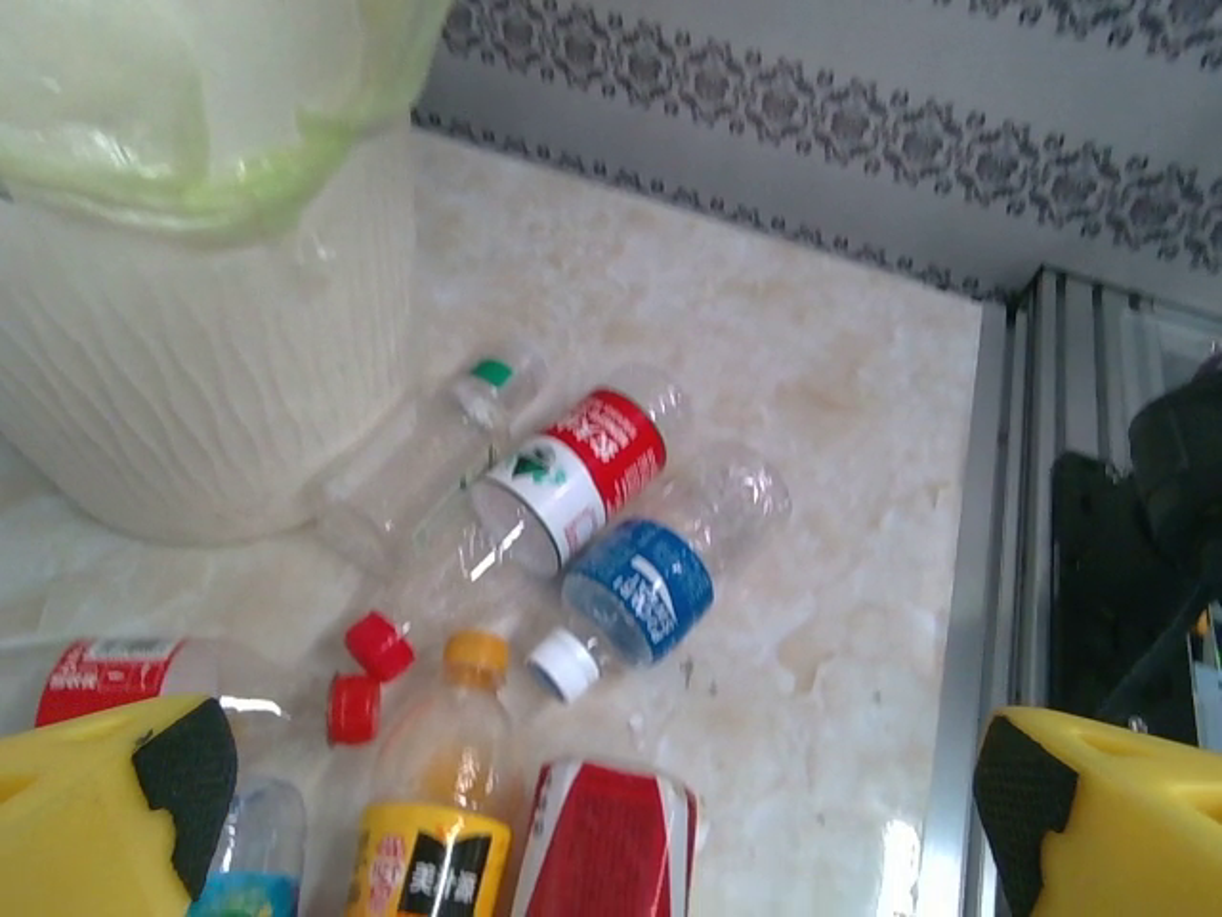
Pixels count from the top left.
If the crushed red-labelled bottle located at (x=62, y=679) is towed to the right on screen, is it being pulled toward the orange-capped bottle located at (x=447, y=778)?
Yes.
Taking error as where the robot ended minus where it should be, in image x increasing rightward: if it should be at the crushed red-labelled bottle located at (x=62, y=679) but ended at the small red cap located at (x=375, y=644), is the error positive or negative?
Positive.
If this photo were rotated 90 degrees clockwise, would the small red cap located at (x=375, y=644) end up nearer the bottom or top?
Top.
